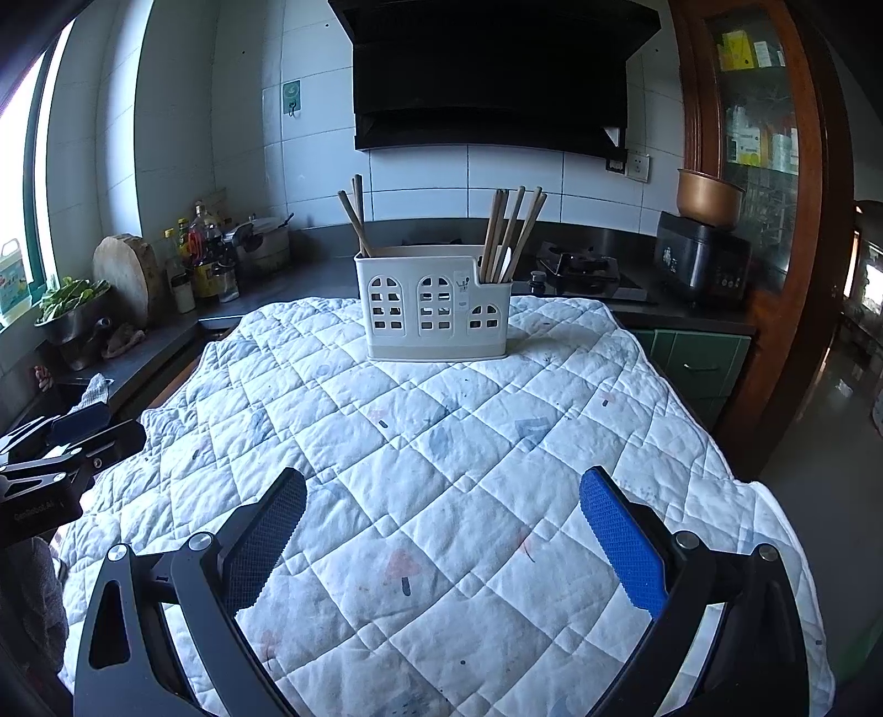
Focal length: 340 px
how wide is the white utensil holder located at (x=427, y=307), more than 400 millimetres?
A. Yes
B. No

B

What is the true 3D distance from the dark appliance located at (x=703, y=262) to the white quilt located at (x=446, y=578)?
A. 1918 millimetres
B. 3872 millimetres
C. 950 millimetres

C

